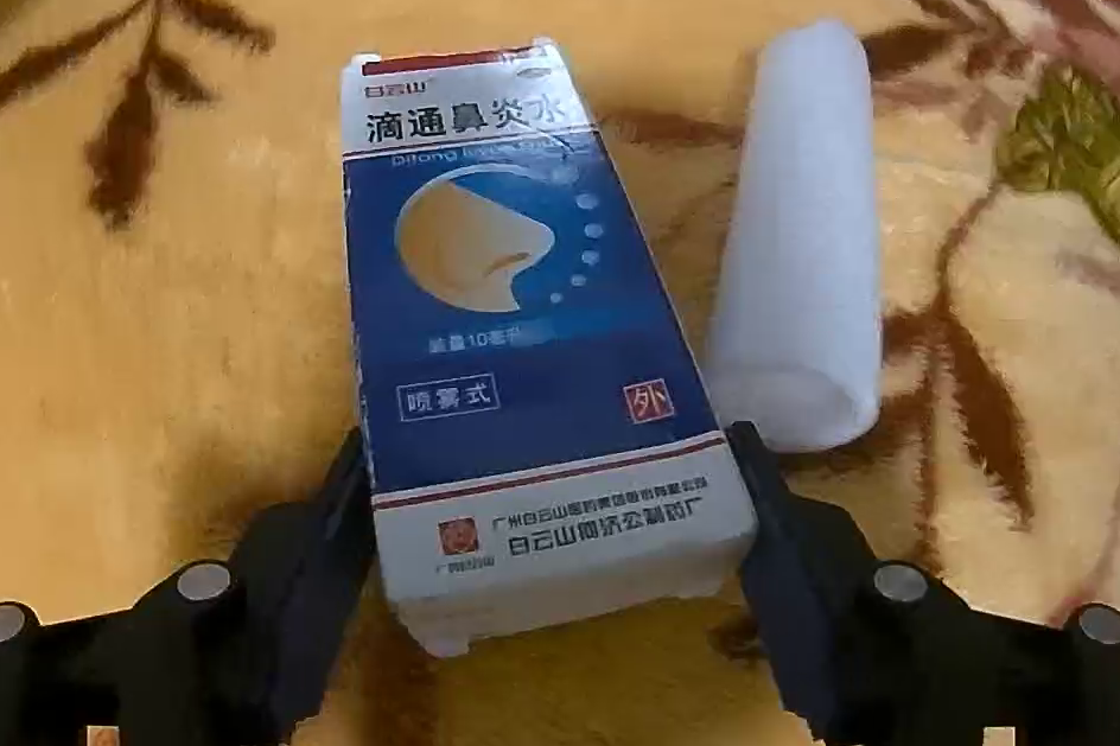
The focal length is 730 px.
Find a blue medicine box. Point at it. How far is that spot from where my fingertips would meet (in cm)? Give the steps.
Where the fingertips would meet: at (554, 457), depth ≈ 13.1 cm
Blue medicine box: at (521, 313), depth ≈ 11.1 cm
Ahead = object depth - fingertip depth = 11.1 - 13.1 = -2.0 cm
Right of the fingertips ≈ -0.5 cm
Down from the fingertips ≈ -2.8 cm
Straight-line distance = sqrt(ahead^2 + right^2 + down^2) = sqrt((-2.0)^2 + (-0.5)^2 + (-2.8)^2) = 3.5 cm
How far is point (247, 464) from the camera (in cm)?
12.2
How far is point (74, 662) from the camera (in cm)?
6.2
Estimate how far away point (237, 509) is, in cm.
11.6
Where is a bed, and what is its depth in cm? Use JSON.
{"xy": [17, 326], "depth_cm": 12.8}
